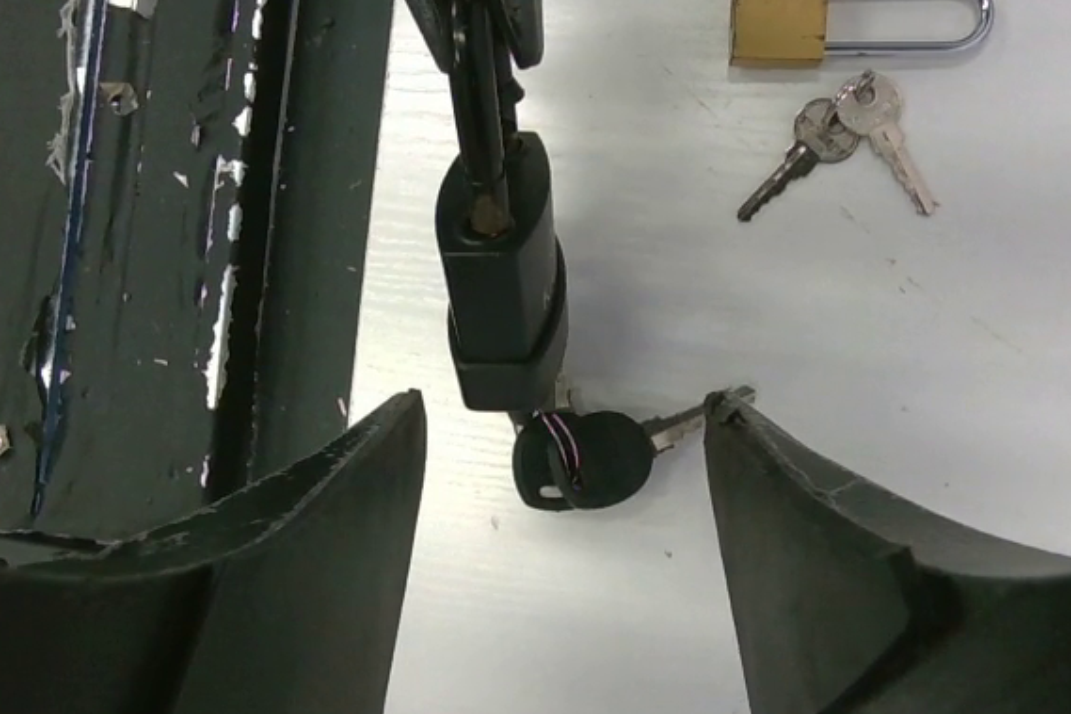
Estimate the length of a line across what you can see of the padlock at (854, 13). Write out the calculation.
Actual span ≈ 7.5 cm
Opposite edges: (731, 13), (992, 13)
Span in the image = 992 - 731 = 261 px
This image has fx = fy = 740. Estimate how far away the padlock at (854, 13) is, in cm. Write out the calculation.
Distance = focal length * actual span / span in the image = 740 * 7.5 / 261 = 21.3 cm
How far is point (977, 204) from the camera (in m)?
0.209
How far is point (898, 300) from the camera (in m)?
0.211
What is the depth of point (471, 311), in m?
0.161
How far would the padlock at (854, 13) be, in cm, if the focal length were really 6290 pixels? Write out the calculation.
Distance = focal length * actual span / span in the image = 6290 * 7.5 / 261 = 180.7 cm
